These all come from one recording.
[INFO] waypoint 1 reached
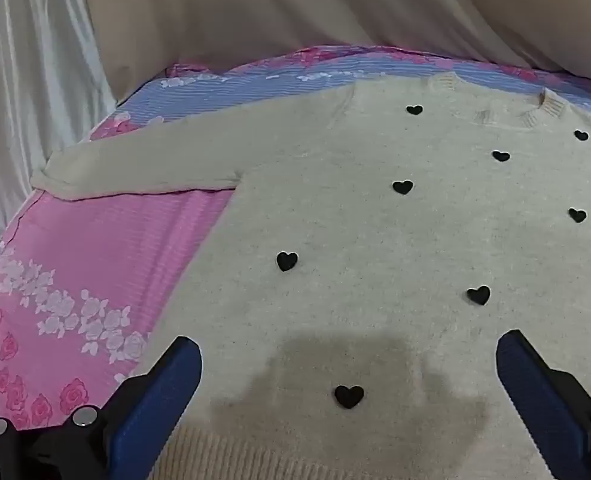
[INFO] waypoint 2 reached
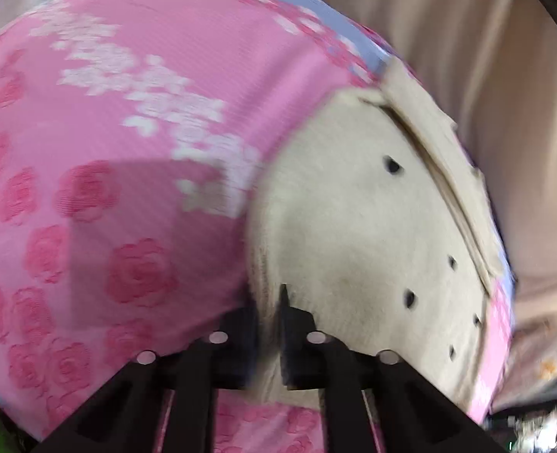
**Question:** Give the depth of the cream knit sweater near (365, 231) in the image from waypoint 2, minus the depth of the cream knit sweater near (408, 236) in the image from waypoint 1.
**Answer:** -127 millimeters.

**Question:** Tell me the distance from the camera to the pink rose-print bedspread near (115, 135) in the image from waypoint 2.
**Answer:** Around 126 millimeters.

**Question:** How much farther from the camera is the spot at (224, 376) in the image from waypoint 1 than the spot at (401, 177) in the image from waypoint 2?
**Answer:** 42 millimeters.

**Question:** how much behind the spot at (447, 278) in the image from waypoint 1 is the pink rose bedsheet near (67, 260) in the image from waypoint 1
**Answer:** Around 108 millimeters.

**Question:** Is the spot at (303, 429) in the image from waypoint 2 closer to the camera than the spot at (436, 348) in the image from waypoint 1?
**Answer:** Yes.

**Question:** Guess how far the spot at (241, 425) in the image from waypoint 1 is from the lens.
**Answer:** Around 227 millimeters.

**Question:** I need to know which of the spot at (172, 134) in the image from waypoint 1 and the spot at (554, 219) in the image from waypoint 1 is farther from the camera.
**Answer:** The spot at (172, 134) in the image from waypoint 1.

